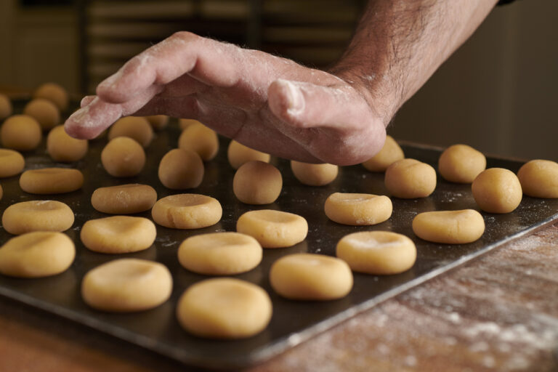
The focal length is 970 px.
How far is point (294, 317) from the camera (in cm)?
51.1
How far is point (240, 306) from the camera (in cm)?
49.0
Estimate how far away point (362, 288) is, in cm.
55.3
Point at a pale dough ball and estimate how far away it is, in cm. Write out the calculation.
Pixel: (224, 309)
Endpoints: (176, 309), (272, 309)
Span in pixels = 272 - 176 = 96 px
Physical span ≈ 4.8 cm
Distance = focal length × physical span / span in pixels = 970 × 4.8 / 96 = 48.5 cm
